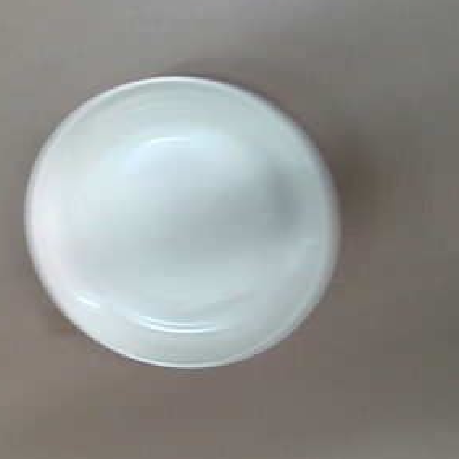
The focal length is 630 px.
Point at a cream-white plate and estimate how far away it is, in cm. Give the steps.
Pixel: (182, 210)
Endpoints: (26, 222), (337, 222)
Span in the image = 337 - 26 = 311 px
Physical span ≈ 20.3 cm
Depth = focal length × physical span / span in the image = 630 × 20.3 / 311 = 41.1 cm
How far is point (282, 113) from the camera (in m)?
0.38
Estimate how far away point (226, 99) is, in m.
0.37
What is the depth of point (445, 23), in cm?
34.6
